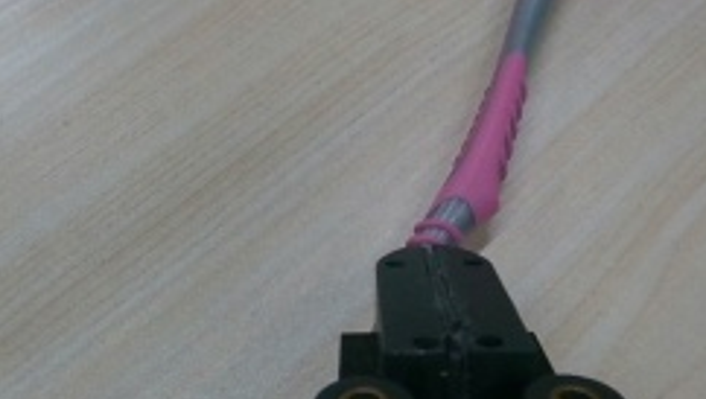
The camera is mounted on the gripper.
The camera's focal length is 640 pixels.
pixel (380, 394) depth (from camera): 0.070 meters
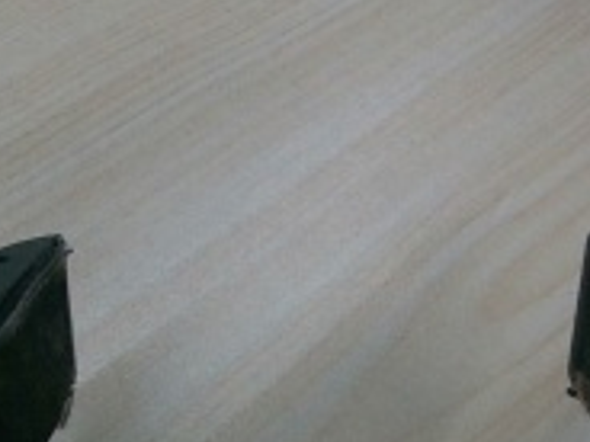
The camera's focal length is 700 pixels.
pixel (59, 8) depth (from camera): 0.155 meters
